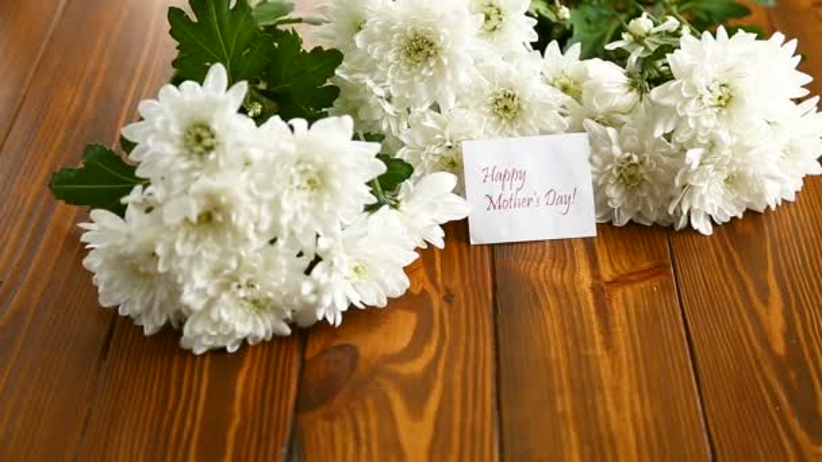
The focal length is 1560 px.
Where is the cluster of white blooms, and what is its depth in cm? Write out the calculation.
Position in the image: (256, 222)
Endpoints: (85, 224), (467, 211)
Span in pixels = √((467 − 85)² + (224 − 211)²) = 382 px
Real span ≈ 19.5 cm
Distance from the camera = focal length × real span ÷ span in pixels = 1560 × 19.5 ÷ 382 = 79.6 cm
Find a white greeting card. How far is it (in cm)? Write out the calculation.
Position in the image: (529, 188)
Endpoints: (465, 189), (592, 188)
Span in pixels = √((592 − 465)² + (189 − 188)²) = 127 px
Real span ≈ 7.5 cm
Distance from the camera = focal length × real span ÷ span in pixels = 1560 × 7.5 ÷ 127 = 92.1 cm
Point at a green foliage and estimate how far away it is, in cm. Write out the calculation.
Position in the image: (96, 181)
Endpoints: (49, 187), (145, 180)
Span in pixels = √((145 − 49)² + (187 − 180)²) = 96 px
Real span ≈ 5.1 cm
Distance from the camera = focal length × real span ÷ span in pixels = 1560 × 5.1 ÷ 96 = 82.9 cm
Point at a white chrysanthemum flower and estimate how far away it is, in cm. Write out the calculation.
Position in the image: (728, 84)
Endpoints: (656, 101), (796, 64)
Span in pixels = √((796 − 656)² + (101 − 64)²) = 145 px
Real span ≈ 8.1 cm
Distance from the camera = focal length × real span ÷ span in pixels = 1560 × 8.1 ÷ 145 = 87.1 cm
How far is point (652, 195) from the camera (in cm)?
91.0
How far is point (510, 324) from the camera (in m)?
0.864
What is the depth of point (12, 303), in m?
0.889
